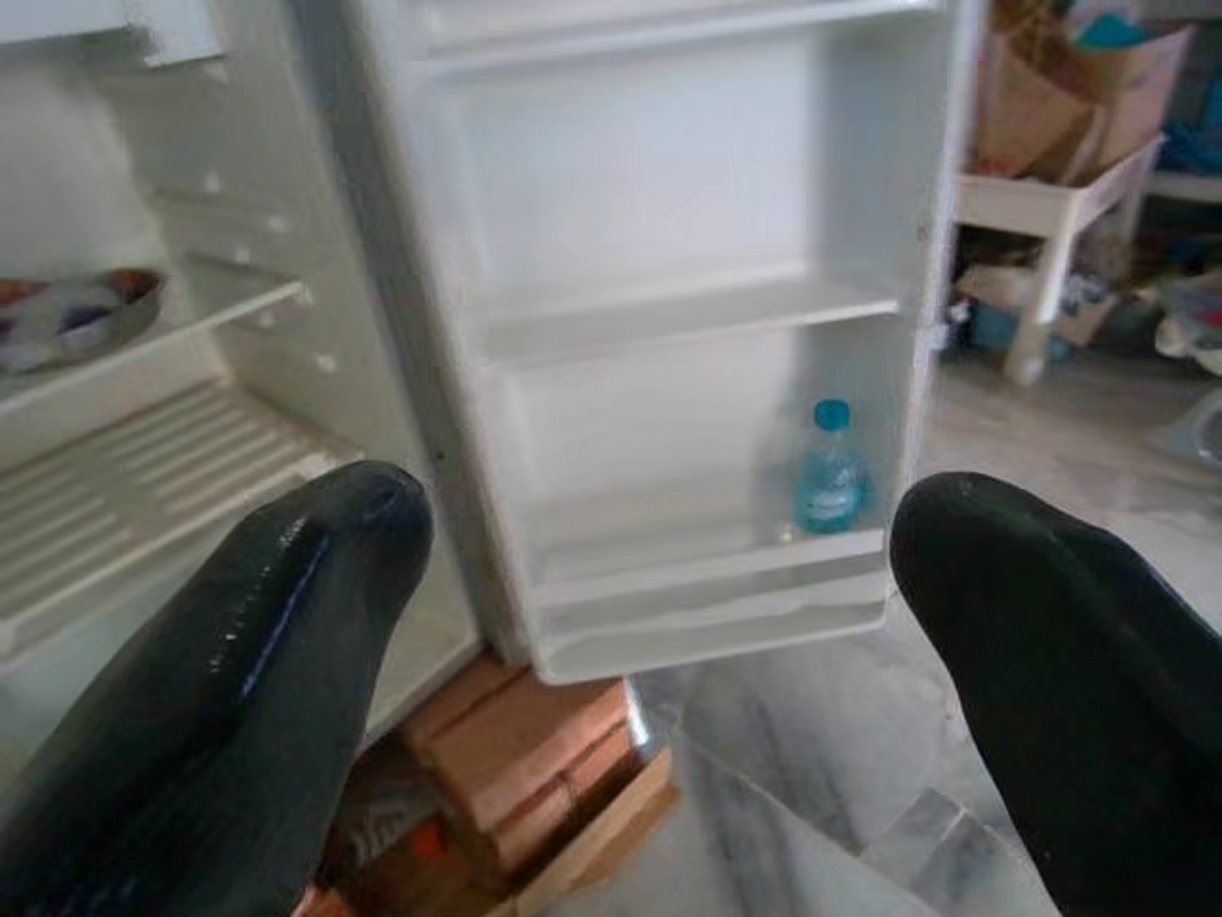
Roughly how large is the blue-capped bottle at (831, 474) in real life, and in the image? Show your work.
Physical size ≈ 12.2 cm
Endpoints: (831, 400), (831, 532)
Apparent size = 532 - 400 = 132 px
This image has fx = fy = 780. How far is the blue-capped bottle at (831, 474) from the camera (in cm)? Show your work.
Depth = focal length · physical size / apparent size = 780 · 12.2 / 132 = 72.1 cm
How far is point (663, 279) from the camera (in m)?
0.606
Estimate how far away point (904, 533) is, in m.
0.103
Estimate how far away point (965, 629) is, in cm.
8.9
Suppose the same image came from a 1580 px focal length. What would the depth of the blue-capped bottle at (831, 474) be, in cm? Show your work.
Depth = focal length · physical size / apparent size = 1580 · 12.2 / 132 = 146.0 cm
